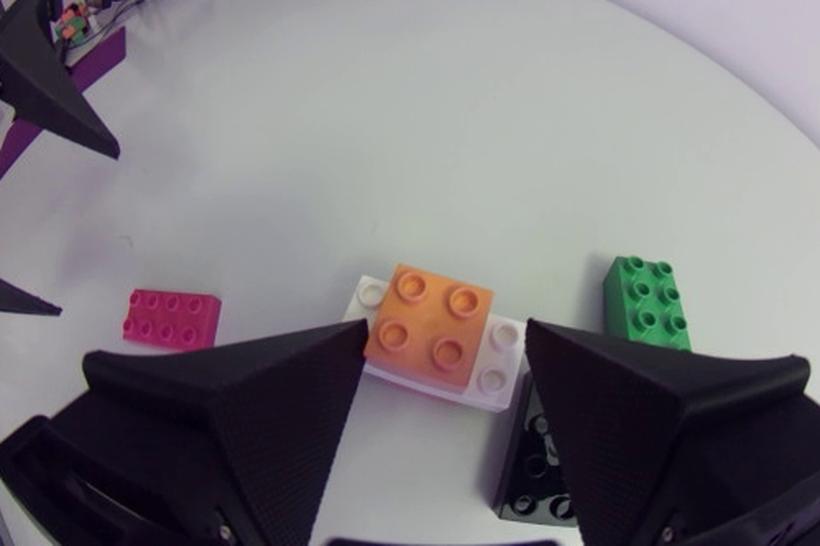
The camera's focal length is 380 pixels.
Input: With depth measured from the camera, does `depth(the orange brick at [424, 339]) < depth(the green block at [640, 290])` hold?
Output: yes
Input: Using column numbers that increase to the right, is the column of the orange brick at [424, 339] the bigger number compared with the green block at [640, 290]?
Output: no
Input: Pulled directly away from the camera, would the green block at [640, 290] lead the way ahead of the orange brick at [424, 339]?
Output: yes
